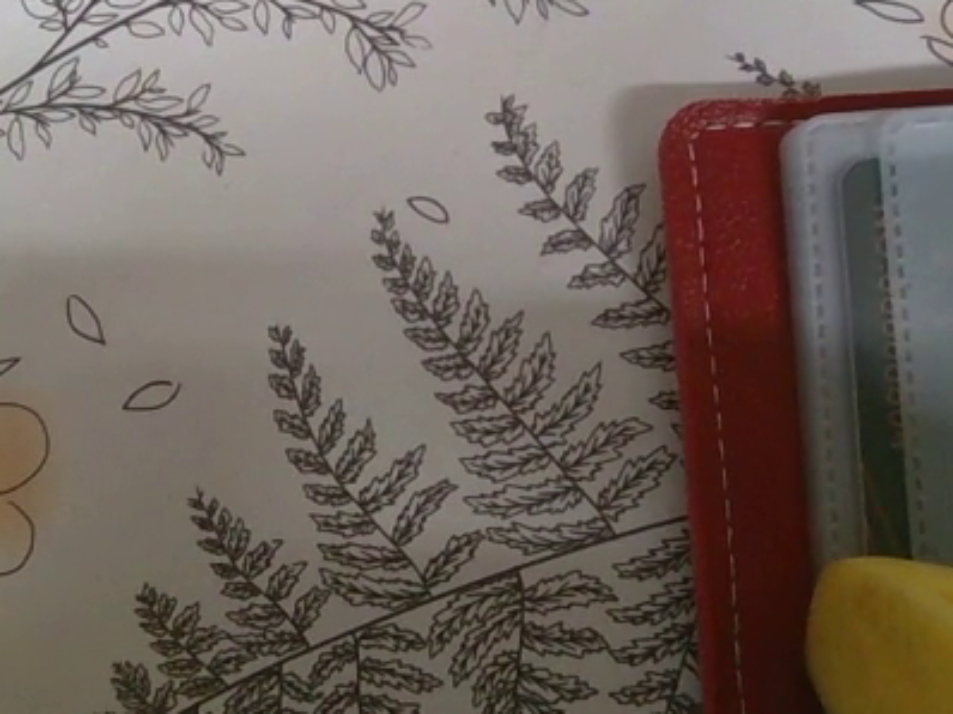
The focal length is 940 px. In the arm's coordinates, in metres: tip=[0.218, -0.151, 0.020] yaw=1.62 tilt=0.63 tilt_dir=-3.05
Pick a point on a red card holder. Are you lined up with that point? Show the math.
Red card holder: pixel (719, 149)
Where the gripper would land if lowered vertically: (425, 582)
Offset right in the picture ≈ 0.033 m
Offset up in the picture ≈ 0.046 m
Picture right, in the arm's axes = (cos(yaw), sin(yaw)) = (cos(1.62), sin(1.62)) = (-0.049, 0.999)
Picture up, in the arm's axes = (-sin(yaw), cos(yaw)) = (-0.999, -0.049)
Move = offset right × picture right + offset up × picture up = 0.033 × (-0.049, 0.999) + 0.046 × (-0.999, -0.049) = (-0.048, 0.031) m
Goal = tip + move = (0.218, -0.151) + (-0.048, 0.031) = (0.170, -0.120) m
Length of the move = √((-0.048)² + 0.031²) = 0.057 m
Lined up (within 0.02 m)? 0.057 ≥ 0.02, so no
